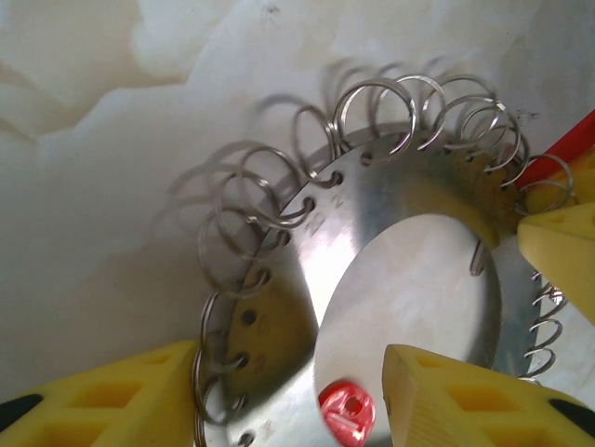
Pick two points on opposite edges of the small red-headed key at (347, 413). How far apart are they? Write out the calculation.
Actual size ≈ 1.7 cm
Edge pixels: (329, 430), (369, 395)
Apparent size = √((369 - 329)² + (430 - 395)²) = 53 px
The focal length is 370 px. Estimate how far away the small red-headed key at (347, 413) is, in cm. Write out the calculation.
Depth = focal length × actual size / apparent size = 370 × 1.7 / 53 = 11.9 cm
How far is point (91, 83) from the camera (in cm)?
7.8
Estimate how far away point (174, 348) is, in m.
0.085
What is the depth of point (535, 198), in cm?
14.5
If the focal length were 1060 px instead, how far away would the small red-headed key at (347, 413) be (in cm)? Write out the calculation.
Depth = focal length × actual size / apparent size = 1060 × 1.7 / 53 = 34.0 cm
